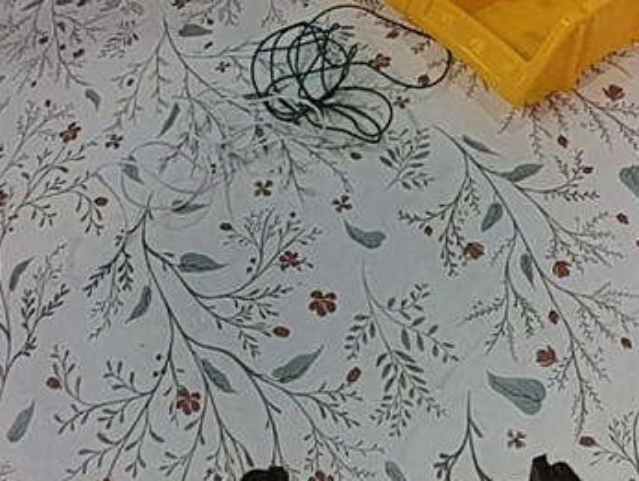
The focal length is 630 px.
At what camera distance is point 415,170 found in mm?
400

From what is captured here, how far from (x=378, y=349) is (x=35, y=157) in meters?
0.308

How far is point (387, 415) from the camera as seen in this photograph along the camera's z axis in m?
0.322

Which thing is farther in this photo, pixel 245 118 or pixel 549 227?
pixel 245 118

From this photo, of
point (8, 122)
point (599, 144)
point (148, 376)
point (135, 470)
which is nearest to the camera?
point (135, 470)

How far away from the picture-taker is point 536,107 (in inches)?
16.15

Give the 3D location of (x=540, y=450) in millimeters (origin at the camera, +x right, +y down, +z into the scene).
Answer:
(110, 110, 298)

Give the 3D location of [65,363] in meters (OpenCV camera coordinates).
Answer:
(-0.158, 0.078, 0.366)

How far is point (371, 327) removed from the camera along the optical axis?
0.350 m

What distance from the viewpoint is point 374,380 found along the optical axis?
1.094 feet

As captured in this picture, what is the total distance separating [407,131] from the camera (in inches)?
16.42

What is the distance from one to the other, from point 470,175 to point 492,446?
172mm

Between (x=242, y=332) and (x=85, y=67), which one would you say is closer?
(x=242, y=332)

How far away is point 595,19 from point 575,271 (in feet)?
0.529

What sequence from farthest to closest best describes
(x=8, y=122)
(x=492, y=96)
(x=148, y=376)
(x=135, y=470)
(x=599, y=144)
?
(x=8, y=122)
(x=492, y=96)
(x=599, y=144)
(x=148, y=376)
(x=135, y=470)

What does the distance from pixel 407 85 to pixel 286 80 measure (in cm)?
9.7

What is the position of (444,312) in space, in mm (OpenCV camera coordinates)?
(70, 41, 347)

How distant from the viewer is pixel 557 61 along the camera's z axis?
1.210 feet

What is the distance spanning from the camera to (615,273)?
1.112ft

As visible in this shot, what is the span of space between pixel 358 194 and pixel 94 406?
209 mm

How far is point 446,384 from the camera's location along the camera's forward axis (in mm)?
326

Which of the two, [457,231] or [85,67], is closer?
[457,231]

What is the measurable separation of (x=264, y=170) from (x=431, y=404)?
19.1cm
